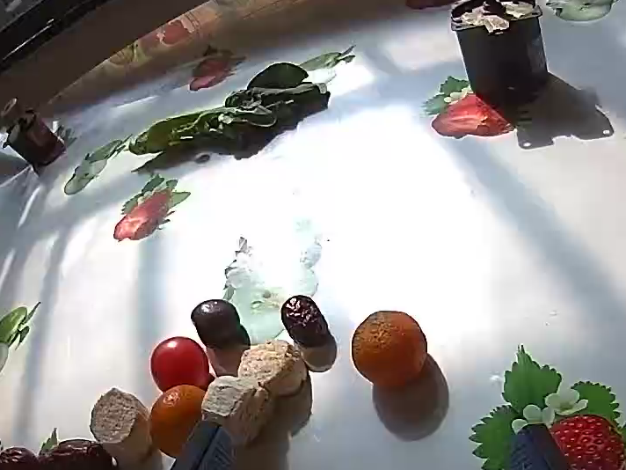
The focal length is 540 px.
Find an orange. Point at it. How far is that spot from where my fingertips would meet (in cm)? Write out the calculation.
Where the fingertips would meet: pixel (373, 438), depth ≈ 12.9 cm
Orange: pixel (389, 342), depth ≈ 20.8 cm
Forward = object depth − fingertip depth = 20.8 − 12.9 = 7.9 cm
Right of the fingertips ≈ 0.7 cm
Down from the fingertips ≈ -1.6 cm
Distance = √(forward² + right² + down²) = √(7.9² + 0.7² + (-1.6)²) = 8.1 cm
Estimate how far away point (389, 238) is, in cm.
28.5
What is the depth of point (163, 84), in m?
0.604
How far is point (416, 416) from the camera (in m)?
0.210
